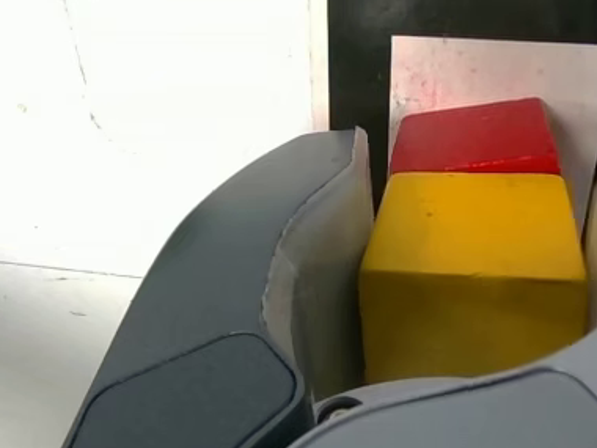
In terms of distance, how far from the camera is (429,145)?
0.500ft

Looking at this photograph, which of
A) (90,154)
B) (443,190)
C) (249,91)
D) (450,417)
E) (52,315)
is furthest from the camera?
(52,315)

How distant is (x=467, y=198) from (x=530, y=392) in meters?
0.072

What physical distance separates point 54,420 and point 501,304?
0.244m

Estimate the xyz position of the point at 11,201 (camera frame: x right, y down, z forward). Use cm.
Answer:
(-10.2, -0.8, 23.0)

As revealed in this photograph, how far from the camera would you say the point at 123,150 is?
8.17 inches

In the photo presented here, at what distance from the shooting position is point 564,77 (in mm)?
161

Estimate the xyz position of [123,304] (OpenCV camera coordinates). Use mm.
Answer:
(-66, 30, 243)

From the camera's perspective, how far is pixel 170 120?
0.648ft

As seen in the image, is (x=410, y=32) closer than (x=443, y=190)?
No

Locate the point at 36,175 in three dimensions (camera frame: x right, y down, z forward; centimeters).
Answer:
(-9.0, -1.7, 22.1)

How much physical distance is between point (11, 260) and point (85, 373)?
58 millimetres

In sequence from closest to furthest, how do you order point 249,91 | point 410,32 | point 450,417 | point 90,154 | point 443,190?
point 450,417, point 443,190, point 410,32, point 249,91, point 90,154

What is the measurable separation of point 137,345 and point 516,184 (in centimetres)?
8.6

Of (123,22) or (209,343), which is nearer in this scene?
(209,343)

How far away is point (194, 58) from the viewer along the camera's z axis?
0.607ft

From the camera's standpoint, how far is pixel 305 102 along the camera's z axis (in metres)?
0.184

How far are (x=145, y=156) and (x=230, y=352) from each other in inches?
5.65

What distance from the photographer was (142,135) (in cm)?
20.3

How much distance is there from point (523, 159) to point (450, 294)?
46 mm

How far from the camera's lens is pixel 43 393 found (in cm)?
28.1

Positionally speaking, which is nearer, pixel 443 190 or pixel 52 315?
pixel 443 190

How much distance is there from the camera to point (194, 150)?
20.1cm
